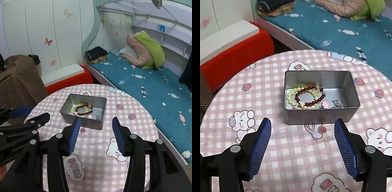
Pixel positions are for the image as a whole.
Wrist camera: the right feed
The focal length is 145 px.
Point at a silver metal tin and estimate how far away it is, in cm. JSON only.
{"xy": [319, 114], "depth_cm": 26.4}
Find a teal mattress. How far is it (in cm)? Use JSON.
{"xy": [373, 42], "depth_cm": 101.1}
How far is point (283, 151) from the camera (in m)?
0.262
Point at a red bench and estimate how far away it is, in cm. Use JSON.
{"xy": [237, 53], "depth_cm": 104.3}
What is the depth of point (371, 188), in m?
0.046
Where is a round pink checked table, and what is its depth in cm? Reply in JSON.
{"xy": [293, 159], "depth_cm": 25.2}
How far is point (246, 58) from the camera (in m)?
1.145
